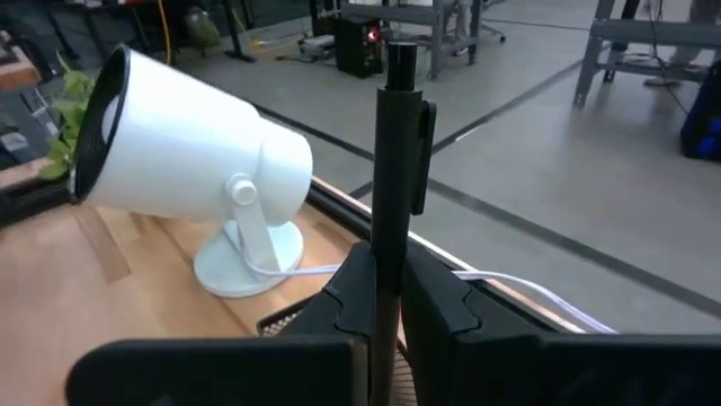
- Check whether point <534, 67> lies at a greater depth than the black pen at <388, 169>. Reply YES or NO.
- YES.
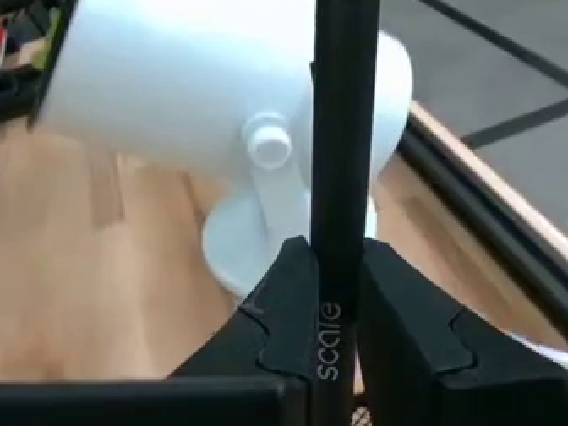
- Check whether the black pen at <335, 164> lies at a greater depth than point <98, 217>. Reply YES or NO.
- NO.
